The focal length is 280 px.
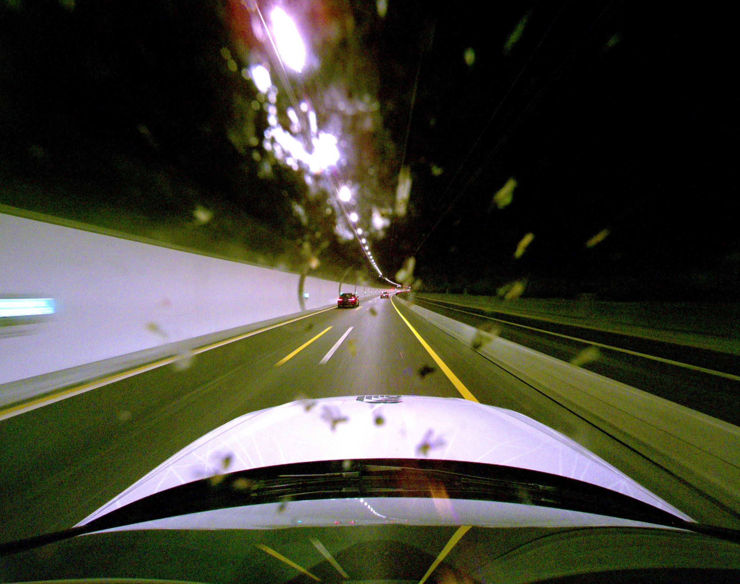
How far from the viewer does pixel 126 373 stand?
5.46 metres

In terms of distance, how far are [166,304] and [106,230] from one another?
3.02 meters

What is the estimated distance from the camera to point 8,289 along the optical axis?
5156 millimetres

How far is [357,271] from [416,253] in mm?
13040

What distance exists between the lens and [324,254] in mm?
26002

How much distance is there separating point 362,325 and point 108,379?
29.0 ft

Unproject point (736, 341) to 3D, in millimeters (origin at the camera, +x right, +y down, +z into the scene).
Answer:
(9010, 1260, 6908)

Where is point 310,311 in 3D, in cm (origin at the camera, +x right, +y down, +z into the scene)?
(-528, 173, 2259)

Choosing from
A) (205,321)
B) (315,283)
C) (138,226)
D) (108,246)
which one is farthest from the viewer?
(315,283)

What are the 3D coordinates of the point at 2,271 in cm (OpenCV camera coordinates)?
(-679, -33, 505)

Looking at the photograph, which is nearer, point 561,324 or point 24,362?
point 24,362

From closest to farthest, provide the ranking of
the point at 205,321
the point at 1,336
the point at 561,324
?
the point at 1,336 < the point at 205,321 < the point at 561,324

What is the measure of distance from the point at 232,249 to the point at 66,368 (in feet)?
23.5

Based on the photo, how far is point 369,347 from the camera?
24.8 ft

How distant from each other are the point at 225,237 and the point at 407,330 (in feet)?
27.2

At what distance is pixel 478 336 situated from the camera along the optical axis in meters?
6.78

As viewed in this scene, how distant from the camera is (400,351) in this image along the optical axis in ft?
23.1

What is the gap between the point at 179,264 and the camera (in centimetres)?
944

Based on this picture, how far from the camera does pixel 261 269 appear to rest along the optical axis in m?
15.6

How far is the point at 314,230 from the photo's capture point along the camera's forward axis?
19197 mm

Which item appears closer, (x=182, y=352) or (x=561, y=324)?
(x=182, y=352)

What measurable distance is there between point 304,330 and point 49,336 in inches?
274

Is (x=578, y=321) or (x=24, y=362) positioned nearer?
(x=24, y=362)
